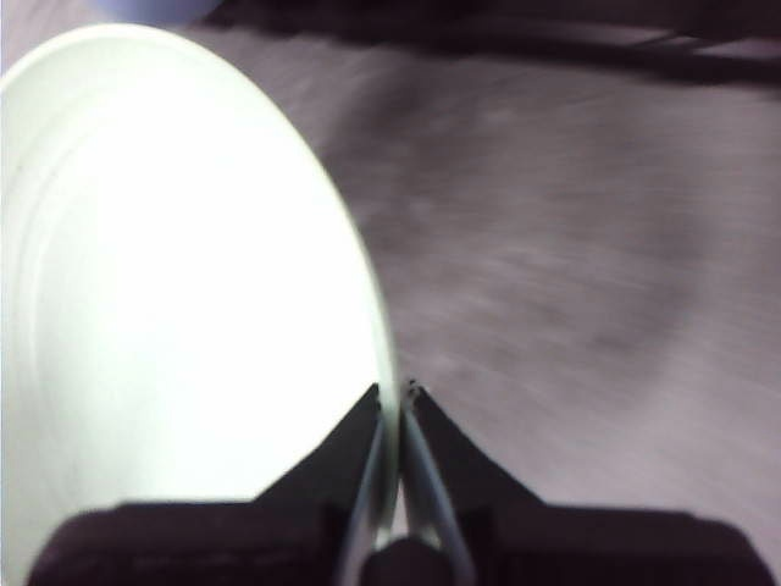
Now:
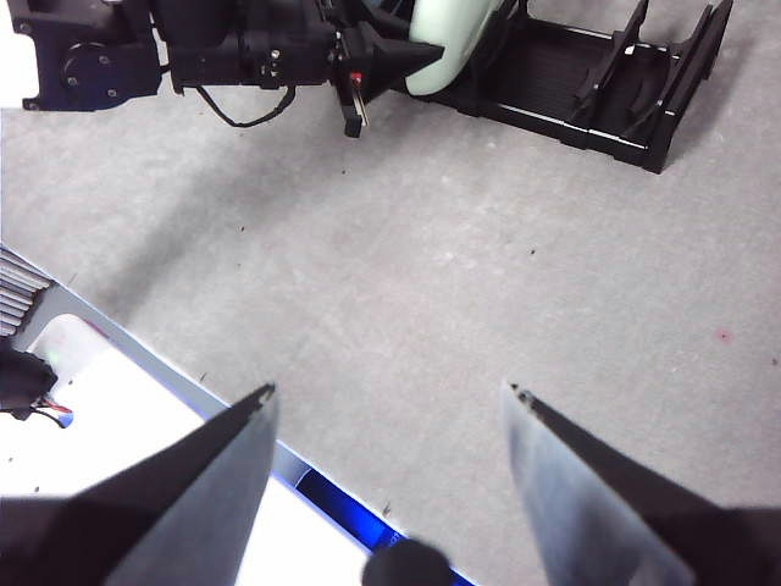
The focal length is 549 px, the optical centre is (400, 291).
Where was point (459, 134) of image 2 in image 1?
[431, 104]
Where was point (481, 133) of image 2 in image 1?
[472, 93]
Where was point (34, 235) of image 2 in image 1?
out of view
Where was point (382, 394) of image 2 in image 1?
out of view
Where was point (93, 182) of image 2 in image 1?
out of view
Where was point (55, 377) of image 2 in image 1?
out of view
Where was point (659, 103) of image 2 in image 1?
out of view
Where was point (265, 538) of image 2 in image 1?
out of view
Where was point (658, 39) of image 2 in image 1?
out of view
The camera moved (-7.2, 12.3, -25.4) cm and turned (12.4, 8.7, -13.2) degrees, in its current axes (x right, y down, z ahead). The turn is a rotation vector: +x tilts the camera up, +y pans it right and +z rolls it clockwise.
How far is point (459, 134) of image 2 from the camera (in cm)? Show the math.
Same point in image 1: (431, 104)
Lens distortion: small
Without the rotation = (431, 104) rotated by (-12.4, -8.7, 13.2) degrees = (375, 231)
Shift in y = 231 - 134 = 97 px
Pixels from centre = 231 - 291 = -60 px
Depth = (focal length * move down - pixels from centre * move ahead) / shift = (549 * 12.3 - (-60) * (-25.4)) / 97 = (6752.7 - 1524) / 97 = 5228.7 / 97 = 53.9 cm
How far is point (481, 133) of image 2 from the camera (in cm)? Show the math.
Same point in image 1: (472, 93)
Lens distortion: small
Without the rotation = (472, 93) rotated by (-12.4, -8.7, 13.2) degrees = (415, 231)
Shift in y = 231 - 133 = 98 px
Pixels from centre = 231 - 291 = -60 px
Depth = (focal length * move down - pixels from centre * move ahead) / shift = (549 * 12.3 - (-60) * (-25.4)) / 98 = (6752.7 - 1524) / 98 = 5228.7 / 98 = 53.4 cm
